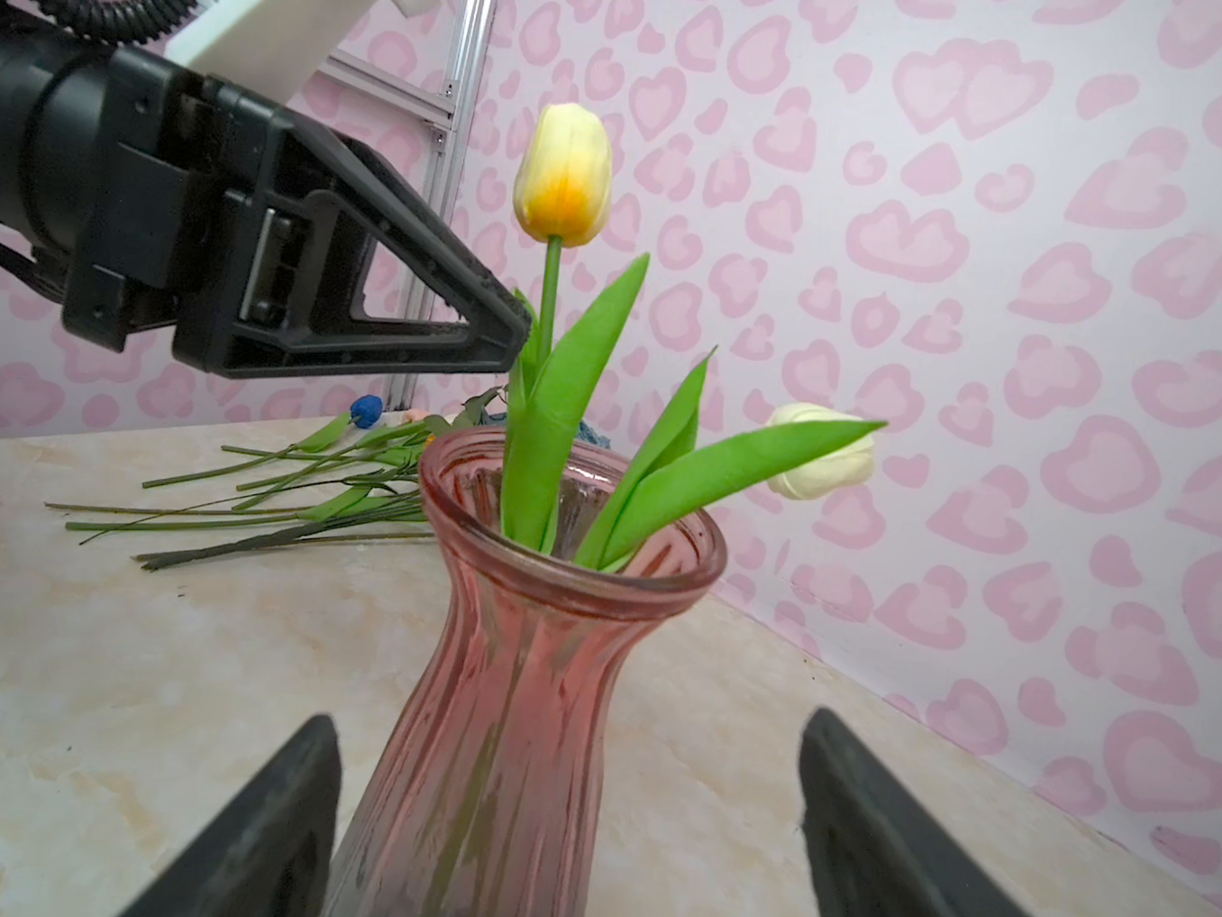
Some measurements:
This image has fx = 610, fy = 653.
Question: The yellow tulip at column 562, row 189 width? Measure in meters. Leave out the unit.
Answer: 0.031

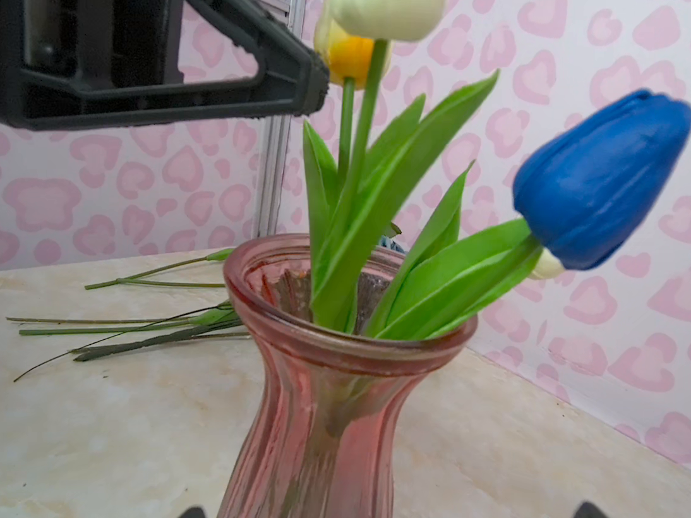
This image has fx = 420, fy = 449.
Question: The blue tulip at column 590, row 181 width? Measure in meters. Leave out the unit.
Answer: 0.027

